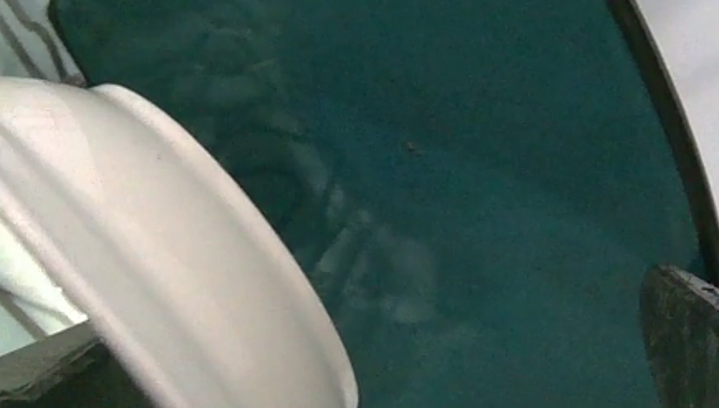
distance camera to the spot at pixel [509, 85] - 5.5in
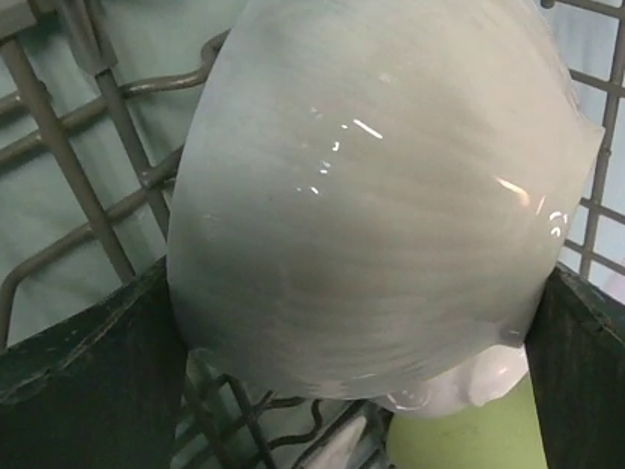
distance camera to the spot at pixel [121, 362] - 4.1in
